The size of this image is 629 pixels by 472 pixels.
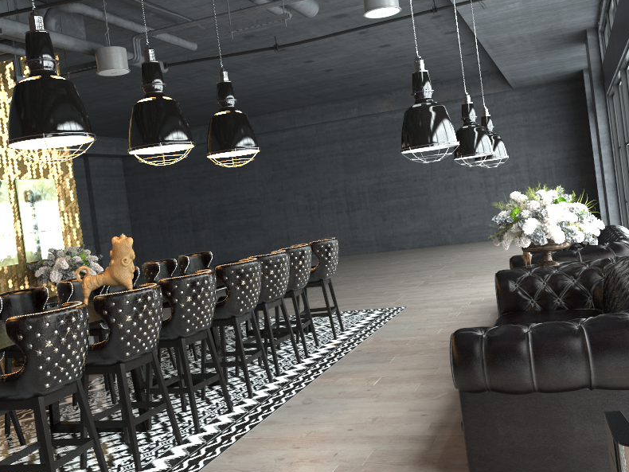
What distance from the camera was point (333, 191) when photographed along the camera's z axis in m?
20.0

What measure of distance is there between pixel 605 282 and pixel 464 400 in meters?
2.12

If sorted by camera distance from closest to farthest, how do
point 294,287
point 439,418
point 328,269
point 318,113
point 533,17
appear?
point 439,418
point 294,287
point 328,269
point 533,17
point 318,113

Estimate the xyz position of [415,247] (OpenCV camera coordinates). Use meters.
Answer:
(2.76, 0.30, 19.33)

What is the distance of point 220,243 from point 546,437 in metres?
18.5

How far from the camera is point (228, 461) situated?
4312 mm

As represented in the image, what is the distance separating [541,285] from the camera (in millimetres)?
5248

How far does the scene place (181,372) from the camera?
18.1ft

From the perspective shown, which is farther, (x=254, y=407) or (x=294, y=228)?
(x=294, y=228)

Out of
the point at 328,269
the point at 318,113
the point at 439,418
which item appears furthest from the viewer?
the point at 318,113

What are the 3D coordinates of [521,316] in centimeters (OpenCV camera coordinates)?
(149, 58, 507)

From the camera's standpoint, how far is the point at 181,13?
379 inches

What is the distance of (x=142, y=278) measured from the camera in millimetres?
21845

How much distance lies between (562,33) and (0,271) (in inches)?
366

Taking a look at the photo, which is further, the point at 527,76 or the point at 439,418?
the point at 527,76

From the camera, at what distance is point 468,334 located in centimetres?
332

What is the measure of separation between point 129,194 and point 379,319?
15.5 meters

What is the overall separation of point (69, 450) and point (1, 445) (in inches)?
28.7

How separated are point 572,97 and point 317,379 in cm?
1407

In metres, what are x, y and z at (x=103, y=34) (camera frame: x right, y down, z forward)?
(-3.05, -2.91, 10.18)

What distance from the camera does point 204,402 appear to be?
18.9 ft

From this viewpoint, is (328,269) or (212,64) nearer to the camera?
(328,269)

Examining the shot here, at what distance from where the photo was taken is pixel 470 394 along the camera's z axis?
340 centimetres
